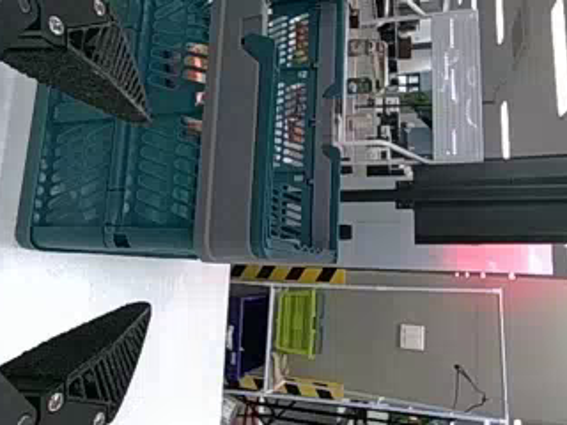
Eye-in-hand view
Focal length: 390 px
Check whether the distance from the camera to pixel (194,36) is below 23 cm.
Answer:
No
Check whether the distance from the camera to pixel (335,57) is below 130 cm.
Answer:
Yes
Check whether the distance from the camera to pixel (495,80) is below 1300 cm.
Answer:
Yes
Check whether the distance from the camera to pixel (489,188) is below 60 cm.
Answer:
No
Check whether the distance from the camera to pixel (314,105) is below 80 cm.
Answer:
Yes
